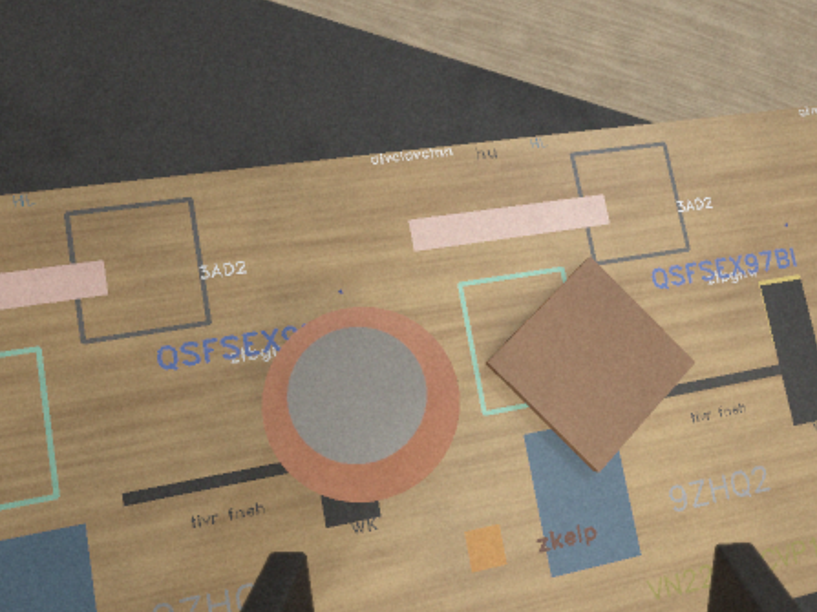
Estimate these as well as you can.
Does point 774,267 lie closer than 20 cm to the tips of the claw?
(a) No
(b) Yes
a
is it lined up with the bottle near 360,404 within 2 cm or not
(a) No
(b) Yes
a
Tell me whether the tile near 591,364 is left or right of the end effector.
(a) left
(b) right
b
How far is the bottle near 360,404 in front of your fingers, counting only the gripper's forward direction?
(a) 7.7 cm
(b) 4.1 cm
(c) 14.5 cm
b
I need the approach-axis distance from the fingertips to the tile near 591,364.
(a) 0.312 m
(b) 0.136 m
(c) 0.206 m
c
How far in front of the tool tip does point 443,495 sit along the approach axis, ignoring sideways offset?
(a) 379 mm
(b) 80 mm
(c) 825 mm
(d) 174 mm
d
